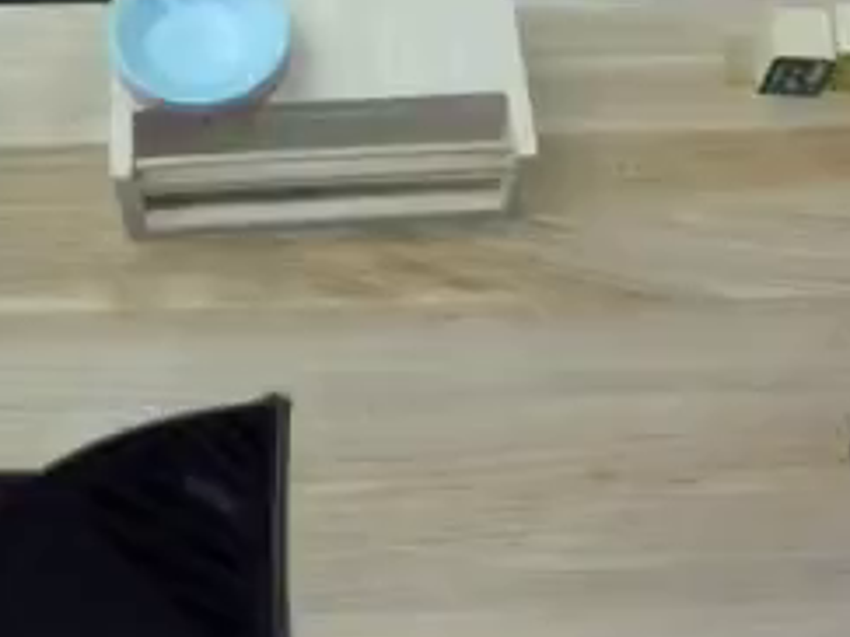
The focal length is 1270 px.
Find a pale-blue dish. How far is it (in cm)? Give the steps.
Location: (201, 33)
Endpoints: (114, 43), (288, 25)
Size in the image = sqrt((288 - 114)**2 + (43 - 25)**2) = 175 px
Real size ~ 7.7 cm
Distance = focal length * real size / size in the image = 1270 * 7.7 / 175 = 55.9 cm
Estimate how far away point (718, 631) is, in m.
0.509
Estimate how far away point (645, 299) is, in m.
0.578
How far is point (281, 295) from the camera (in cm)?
58.1
